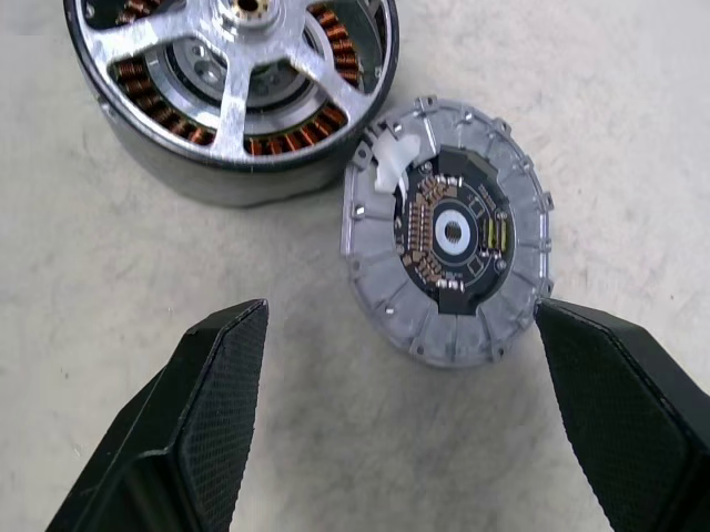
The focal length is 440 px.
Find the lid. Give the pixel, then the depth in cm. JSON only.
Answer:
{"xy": [449, 233], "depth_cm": 14.8}

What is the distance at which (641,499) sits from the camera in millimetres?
66

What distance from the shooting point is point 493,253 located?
0.152 metres

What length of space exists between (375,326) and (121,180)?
0.090 meters

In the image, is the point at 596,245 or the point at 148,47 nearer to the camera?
the point at 148,47

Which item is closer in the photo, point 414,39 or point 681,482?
point 681,482

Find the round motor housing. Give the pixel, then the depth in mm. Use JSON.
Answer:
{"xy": [188, 165], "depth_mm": 114}

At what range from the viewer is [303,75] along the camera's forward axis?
5.07 inches

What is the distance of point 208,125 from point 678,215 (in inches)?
8.25

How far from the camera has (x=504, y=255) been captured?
0.152 m

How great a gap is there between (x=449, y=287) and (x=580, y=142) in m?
0.108

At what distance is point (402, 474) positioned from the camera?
0.138 m

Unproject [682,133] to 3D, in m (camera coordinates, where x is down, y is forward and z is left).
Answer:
(-0.066, 0.217, -0.165)

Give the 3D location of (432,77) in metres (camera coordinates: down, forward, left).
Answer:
(-0.077, 0.179, -0.033)

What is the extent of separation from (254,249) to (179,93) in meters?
0.050

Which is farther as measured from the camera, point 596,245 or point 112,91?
point 596,245

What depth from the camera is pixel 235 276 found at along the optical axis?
137mm

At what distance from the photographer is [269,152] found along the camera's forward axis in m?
0.123

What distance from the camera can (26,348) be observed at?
0.385 ft
